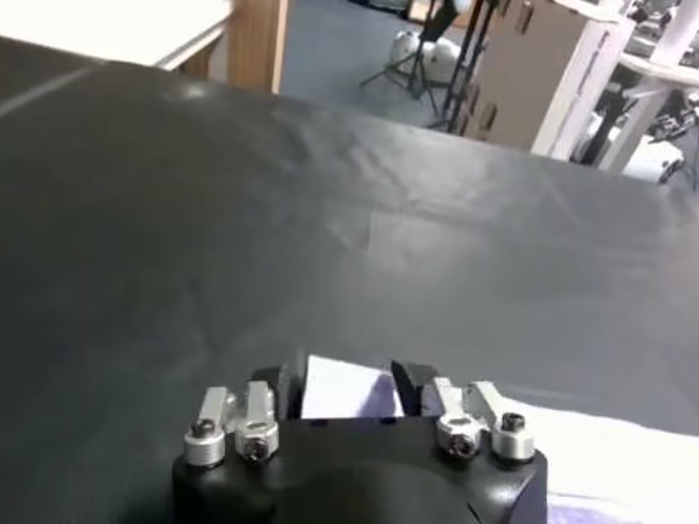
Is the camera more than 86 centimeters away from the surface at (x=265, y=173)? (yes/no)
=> No.
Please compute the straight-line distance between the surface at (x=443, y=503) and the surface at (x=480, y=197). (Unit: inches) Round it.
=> About 14 inches.
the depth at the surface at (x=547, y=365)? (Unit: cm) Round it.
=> About 29 centimeters.
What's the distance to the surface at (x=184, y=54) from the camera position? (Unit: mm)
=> About 753 millimeters.
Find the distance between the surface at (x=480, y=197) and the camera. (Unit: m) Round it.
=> About 0.45 meters.
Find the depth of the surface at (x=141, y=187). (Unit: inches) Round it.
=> About 14 inches.
